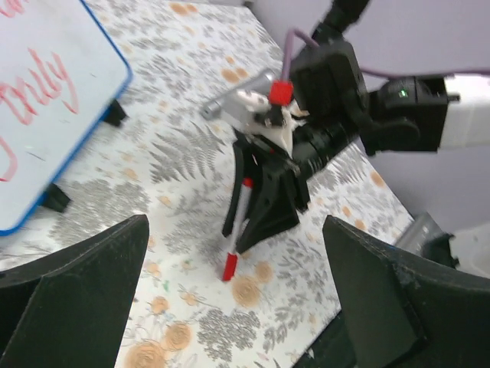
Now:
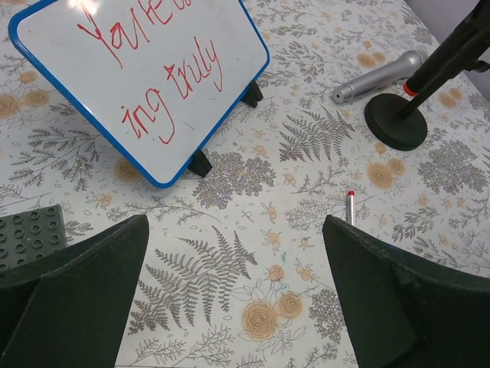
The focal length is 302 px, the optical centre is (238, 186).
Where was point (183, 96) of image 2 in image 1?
[23, 122]
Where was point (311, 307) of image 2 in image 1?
[199, 332]
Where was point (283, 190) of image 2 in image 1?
[159, 214]
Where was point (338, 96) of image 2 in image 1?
[206, 111]
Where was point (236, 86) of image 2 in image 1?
[94, 105]
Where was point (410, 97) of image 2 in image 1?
hidden
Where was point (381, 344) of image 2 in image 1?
on the gripper
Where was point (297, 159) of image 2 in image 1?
[171, 179]
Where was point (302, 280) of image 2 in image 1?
[188, 306]
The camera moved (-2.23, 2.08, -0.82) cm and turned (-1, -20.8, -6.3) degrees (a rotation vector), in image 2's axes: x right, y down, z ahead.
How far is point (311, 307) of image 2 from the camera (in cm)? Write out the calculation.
Same point in image 1: (199, 332)
Lens distortion: small
Corrected for the turn = (199, 332) rotated by (1, 20.8, 6.3) degrees = (294, 328)
Shift in y = 328 - 307 = 21 px
Pixels from centre = 328 - 186 = 142 px
Depth = (focal length × move down - pixels from centre × move ahead) / shift = (302 × 2.08 - 142 × (-0.82)) / 21 = (628.16 - (-116.44)) / 21 = 744.6 / 21 = 35.5 cm
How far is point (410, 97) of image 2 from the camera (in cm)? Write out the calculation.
Same point in image 1: hidden, so can't triangulate
Depth by eye ≈ 57.0 cm
